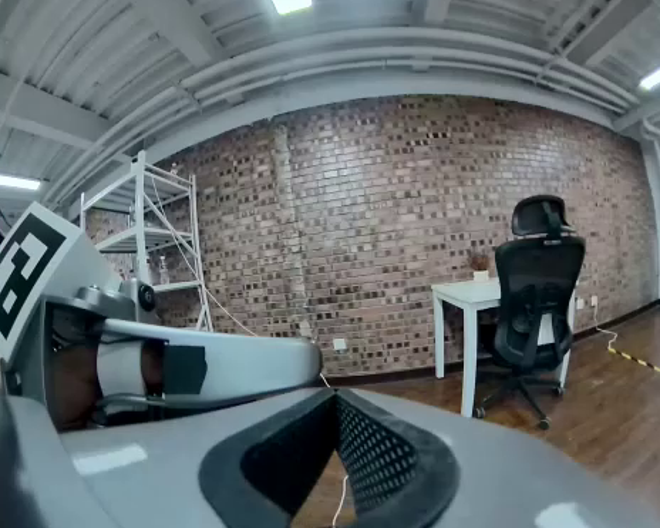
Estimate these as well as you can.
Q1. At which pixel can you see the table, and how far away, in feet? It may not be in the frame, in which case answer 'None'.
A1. (477, 299), 3 ft

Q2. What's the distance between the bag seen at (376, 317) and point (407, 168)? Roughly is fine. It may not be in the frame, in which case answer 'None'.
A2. None

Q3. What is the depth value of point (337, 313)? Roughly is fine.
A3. The camera is 5 ft from point (337, 313).

